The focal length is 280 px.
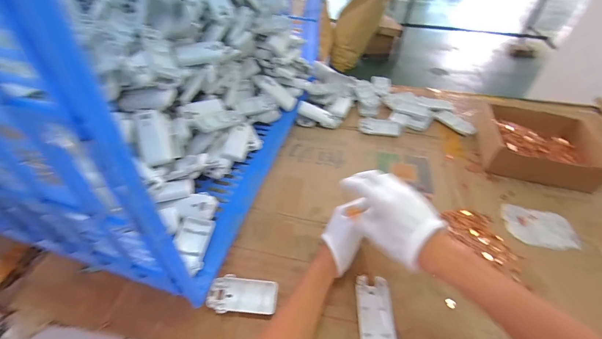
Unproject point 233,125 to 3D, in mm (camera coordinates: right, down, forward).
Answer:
(-135, -88, 569)

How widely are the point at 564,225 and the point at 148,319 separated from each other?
0.70 meters

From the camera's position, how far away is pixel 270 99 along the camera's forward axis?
2.113 ft

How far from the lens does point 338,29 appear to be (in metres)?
1.98

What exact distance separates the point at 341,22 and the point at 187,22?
5.566ft

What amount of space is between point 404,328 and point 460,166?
1.181ft

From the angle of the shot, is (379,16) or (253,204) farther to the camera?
(379,16)

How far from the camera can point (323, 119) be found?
680 mm

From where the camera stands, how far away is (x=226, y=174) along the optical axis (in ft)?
1.77

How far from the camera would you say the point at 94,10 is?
0.48 m

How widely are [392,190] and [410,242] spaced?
66 mm

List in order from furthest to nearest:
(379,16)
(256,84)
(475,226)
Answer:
(379,16), (256,84), (475,226)

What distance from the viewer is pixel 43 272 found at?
42.8cm

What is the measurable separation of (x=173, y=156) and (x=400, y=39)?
2.01 metres

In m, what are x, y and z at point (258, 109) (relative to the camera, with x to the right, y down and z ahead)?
(-0.092, -0.130, 0.616)

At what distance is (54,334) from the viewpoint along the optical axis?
382 millimetres

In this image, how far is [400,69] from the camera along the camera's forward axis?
2.11 meters

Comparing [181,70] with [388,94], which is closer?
[181,70]

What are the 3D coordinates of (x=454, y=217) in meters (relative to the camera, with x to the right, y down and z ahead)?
(0.278, 0.086, 0.513)

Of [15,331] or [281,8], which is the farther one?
[281,8]

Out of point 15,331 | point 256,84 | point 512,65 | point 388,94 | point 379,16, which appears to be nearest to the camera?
point 15,331

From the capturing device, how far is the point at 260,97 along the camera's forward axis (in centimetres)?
64.5

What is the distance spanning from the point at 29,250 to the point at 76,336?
16.2 cm
